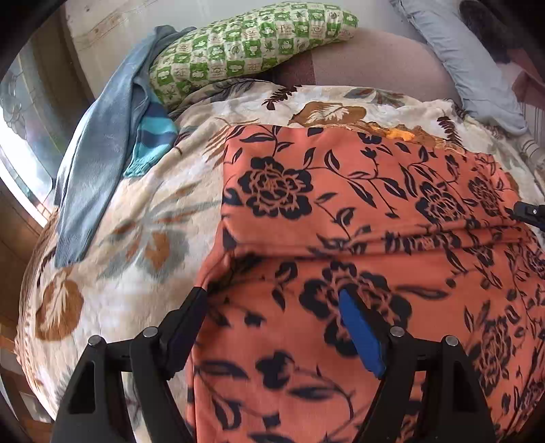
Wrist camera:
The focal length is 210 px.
the orange floral garment seen at column 358, row 204 distance from lens (cm) = 18
depth to the leaf-print blanket seen at column 136, row 239 (cm) = 20
depth to pixel column 407, row 162 (cm) = 20
farther object (pixel column 131, row 267 | pixel column 294, row 286) = pixel column 131, row 267
depth separation pixel column 396, row 332 to pixel column 204, row 298 (cm) = 4
distance camera to pixel column 113, row 308 (cm) = 14
depth at pixel column 448, row 212 (cm) = 15
distance the orange floral garment seen at column 358, row 204 to the leaf-print blanket seen at column 136, row 239 (cm) = 23
